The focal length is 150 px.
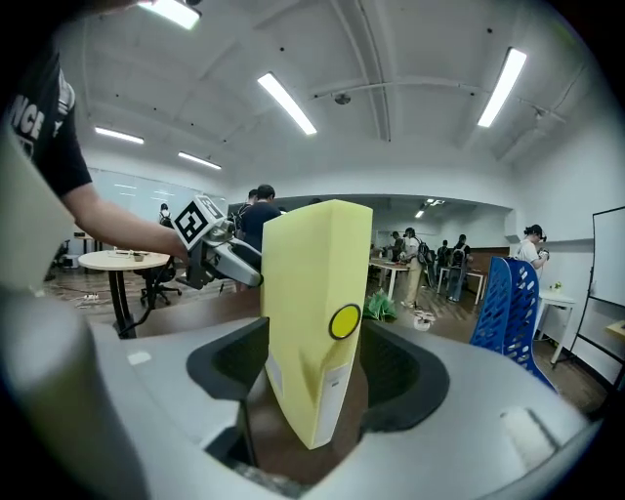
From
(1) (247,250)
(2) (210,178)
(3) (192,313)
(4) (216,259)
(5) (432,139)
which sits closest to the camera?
(4) (216,259)

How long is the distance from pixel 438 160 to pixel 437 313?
2.900 meters

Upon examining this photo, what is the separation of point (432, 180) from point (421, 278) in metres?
1.879

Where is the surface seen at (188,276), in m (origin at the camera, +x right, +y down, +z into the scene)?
(-0.239, 0.055, 0.226)

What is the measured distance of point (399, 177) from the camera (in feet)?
8.215

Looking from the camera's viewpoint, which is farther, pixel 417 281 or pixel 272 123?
pixel 272 123

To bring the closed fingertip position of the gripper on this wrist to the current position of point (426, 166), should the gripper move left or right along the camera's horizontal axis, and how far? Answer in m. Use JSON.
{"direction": "right", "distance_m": 2.163}

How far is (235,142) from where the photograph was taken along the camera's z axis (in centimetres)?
334.1

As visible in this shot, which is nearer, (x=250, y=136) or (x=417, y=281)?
(x=417, y=281)

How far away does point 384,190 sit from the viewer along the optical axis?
8.739 ft

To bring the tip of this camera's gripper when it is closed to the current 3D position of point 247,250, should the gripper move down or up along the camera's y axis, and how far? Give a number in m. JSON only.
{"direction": "up", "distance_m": 0.048}

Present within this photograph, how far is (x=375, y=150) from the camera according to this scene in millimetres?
2689

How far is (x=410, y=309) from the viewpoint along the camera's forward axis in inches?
91.33

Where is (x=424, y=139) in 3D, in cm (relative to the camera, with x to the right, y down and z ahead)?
(223.7, -223.6, 219.0)

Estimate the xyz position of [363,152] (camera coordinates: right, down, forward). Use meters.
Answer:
(1.060, -2.081, 2.806)

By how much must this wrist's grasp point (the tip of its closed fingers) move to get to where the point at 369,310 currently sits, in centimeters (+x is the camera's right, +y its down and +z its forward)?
(23.8, 21.0, 47.2)

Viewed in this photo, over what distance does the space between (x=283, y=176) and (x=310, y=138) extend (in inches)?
48.21

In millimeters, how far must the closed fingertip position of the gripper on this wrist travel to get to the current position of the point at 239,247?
241

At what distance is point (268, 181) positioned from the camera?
160.98 inches

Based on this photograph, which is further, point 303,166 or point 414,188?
point 303,166

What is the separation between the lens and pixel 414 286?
237.9 cm

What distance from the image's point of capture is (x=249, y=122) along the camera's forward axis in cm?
263.5

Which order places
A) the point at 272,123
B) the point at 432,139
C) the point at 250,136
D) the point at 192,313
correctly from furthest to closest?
the point at 250,136 > the point at 272,123 > the point at 432,139 > the point at 192,313

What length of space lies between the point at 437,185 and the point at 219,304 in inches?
136.48

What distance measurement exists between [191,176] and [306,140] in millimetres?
3519

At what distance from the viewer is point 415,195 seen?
2399 millimetres

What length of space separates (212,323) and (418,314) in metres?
0.737
